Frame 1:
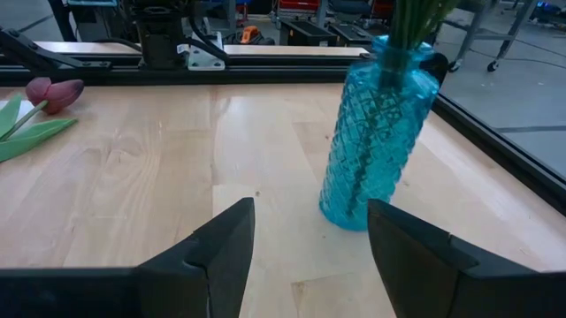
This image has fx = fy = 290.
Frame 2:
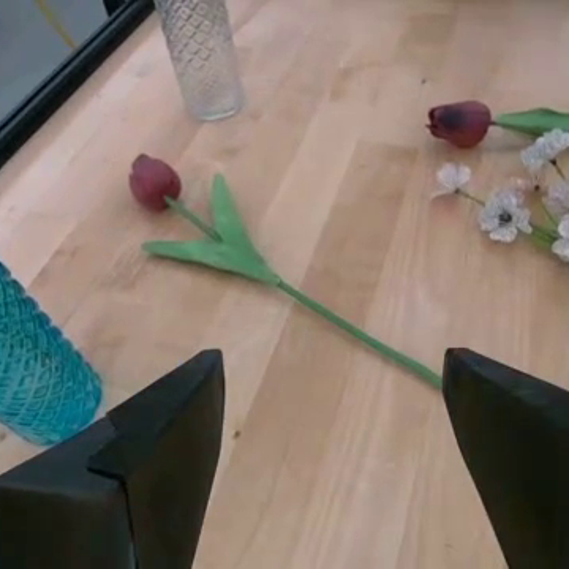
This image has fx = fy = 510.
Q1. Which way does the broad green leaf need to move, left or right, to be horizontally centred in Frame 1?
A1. right

